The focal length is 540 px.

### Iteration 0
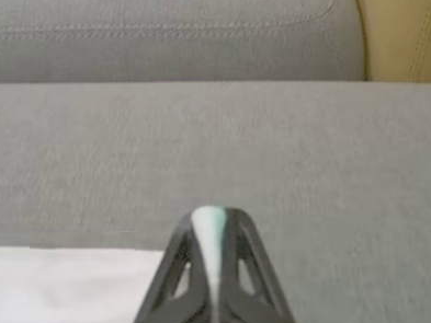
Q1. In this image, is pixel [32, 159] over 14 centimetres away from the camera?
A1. Yes.


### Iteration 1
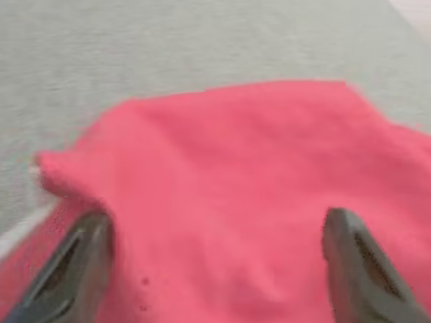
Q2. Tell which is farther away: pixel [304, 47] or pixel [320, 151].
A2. Pixel [304, 47].

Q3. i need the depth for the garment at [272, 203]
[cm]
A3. 19.3 centimetres.

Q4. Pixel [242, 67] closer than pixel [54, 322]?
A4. No.

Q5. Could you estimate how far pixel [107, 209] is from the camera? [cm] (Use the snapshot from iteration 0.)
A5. 26.3 centimetres.

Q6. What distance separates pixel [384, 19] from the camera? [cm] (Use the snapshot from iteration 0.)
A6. 50.3 centimetres.

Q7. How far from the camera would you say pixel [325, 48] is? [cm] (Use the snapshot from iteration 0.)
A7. 51.2 centimetres.

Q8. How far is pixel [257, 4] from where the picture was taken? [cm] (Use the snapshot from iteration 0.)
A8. 50.1 centimetres.

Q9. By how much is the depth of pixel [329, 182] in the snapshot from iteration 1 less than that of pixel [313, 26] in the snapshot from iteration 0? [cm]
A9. 29.9 centimetres.

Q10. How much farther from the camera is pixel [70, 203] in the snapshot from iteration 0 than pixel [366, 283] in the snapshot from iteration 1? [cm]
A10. 17.9 centimetres.

